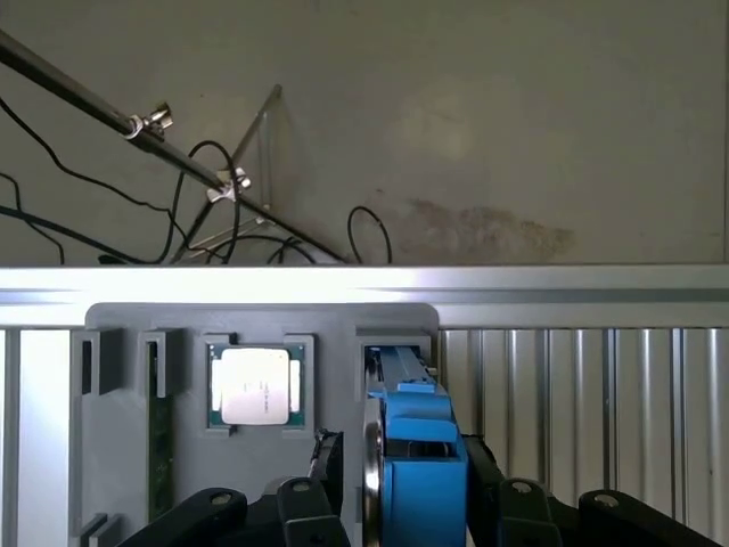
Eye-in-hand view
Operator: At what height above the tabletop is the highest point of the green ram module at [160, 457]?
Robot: approx. 2.6 cm
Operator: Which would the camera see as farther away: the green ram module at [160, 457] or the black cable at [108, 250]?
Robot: the black cable
